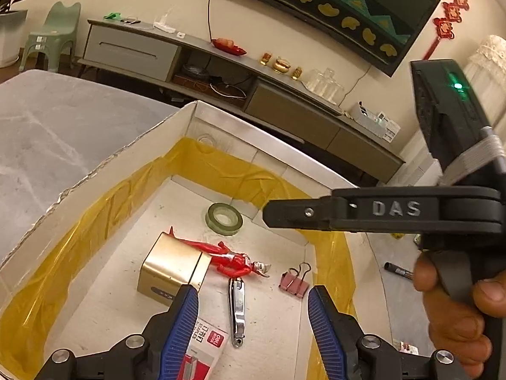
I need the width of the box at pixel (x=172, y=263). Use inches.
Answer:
Just about 2.0 in.
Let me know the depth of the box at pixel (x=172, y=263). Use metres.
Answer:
I'd say 0.211 m.
